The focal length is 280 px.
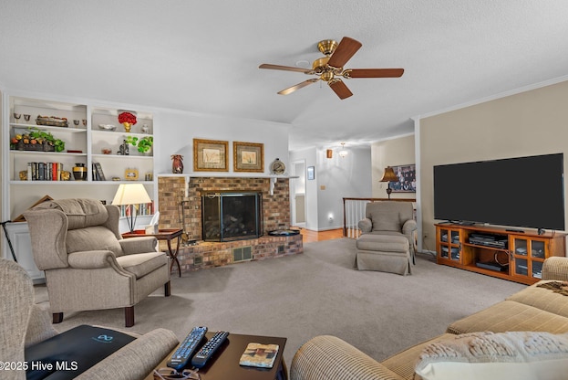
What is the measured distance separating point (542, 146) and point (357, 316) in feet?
10.1

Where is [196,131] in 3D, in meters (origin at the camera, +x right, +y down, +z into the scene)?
(-1.38, -0.93, 4.47)

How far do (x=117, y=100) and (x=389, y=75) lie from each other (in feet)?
11.2

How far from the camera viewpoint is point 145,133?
4.23 meters

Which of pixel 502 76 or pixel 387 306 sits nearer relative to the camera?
pixel 387 306

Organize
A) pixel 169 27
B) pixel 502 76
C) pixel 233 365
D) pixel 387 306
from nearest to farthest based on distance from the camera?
1. pixel 233 365
2. pixel 169 27
3. pixel 387 306
4. pixel 502 76

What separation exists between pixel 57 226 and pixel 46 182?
1803mm

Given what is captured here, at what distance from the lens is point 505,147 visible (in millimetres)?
3662

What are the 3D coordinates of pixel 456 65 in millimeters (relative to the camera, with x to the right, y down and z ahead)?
(1729, -1248, 2806)

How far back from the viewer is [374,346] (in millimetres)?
1948

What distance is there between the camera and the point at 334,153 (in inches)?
312

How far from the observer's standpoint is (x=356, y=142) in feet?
23.8

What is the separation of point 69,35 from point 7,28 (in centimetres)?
39

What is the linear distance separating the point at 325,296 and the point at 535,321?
1776 millimetres

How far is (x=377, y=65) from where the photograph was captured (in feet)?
9.02

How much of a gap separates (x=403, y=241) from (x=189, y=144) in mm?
3391

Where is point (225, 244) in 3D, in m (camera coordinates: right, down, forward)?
(-0.88, 0.82, 4.26)

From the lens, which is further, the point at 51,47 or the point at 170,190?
the point at 170,190

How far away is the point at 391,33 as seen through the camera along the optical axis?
2.20 metres

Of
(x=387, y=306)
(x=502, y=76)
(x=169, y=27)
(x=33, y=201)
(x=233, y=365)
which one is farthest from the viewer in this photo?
(x=33, y=201)

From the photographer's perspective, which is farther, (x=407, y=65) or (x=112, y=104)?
(x=112, y=104)

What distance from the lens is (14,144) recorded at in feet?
11.4

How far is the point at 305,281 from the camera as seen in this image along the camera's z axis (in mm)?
3382
